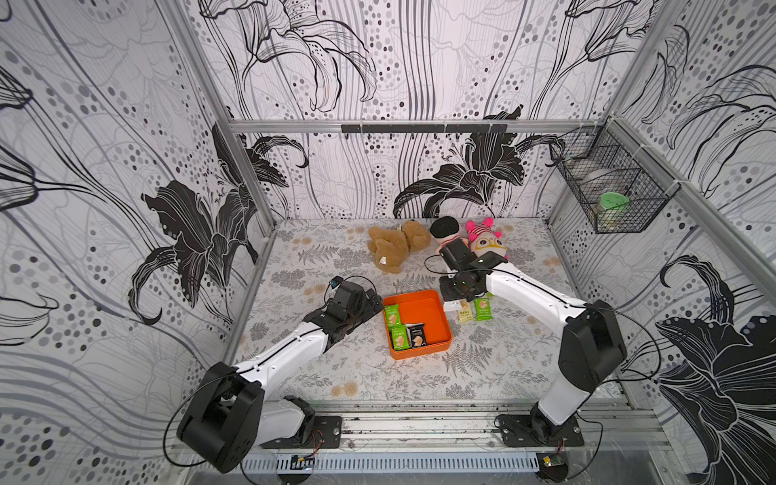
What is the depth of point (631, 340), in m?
0.852
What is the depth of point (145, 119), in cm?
64.4
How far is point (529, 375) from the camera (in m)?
0.843
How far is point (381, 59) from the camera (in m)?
0.811
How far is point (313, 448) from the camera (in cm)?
72.5
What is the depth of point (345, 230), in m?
1.208
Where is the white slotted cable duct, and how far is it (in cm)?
(464, 462), 71.3 cm
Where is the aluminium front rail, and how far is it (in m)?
(413, 424), 0.769 m
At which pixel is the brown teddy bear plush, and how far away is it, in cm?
(391, 249), 101.2 cm
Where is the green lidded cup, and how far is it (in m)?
(610, 214), 0.829 m
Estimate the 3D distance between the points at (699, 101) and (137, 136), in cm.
123.8
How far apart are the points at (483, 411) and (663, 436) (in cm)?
44.1
